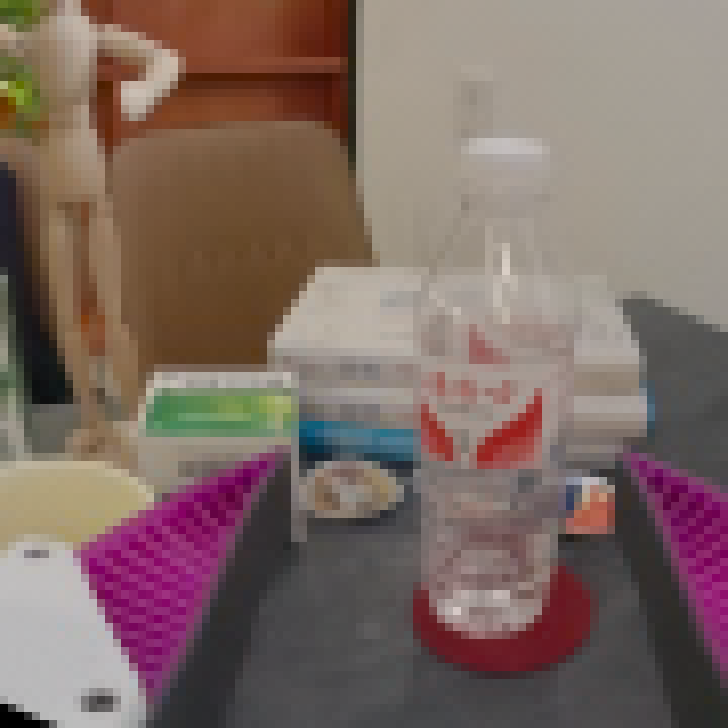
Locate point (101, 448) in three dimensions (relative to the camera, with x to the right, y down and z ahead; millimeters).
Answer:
(-169, 62, 435)

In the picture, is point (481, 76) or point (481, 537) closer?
point (481, 537)

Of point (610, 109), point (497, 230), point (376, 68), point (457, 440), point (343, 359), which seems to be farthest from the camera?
point (376, 68)

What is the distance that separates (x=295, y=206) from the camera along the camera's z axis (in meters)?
1.054

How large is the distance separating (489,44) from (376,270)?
49.2cm

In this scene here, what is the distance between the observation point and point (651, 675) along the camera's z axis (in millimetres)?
281

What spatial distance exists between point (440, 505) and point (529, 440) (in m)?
0.049

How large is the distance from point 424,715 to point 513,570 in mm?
77

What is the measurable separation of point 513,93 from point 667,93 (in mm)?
267

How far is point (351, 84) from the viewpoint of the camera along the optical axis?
1302 millimetres

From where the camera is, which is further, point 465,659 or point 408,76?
point 408,76

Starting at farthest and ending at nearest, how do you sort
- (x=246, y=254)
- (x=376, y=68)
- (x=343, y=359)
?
1. (x=376, y=68)
2. (x=246, y=254)
3. (x=343, y=359)

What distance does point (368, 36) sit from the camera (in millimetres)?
1190

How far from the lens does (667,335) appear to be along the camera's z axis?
61.8 centimetres

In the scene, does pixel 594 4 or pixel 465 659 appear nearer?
pixel 465 659

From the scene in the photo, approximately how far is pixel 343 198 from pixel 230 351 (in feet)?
0.973

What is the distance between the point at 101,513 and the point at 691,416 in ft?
1.341

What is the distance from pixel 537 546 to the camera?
0.961ft

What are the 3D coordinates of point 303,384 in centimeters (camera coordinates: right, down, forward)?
(-3.8, 1.4, 44.6)

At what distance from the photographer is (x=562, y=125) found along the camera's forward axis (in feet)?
2.519

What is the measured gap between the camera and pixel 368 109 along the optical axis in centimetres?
124.7

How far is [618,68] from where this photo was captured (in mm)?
659

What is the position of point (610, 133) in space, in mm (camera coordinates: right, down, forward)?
(264, -240, 696)
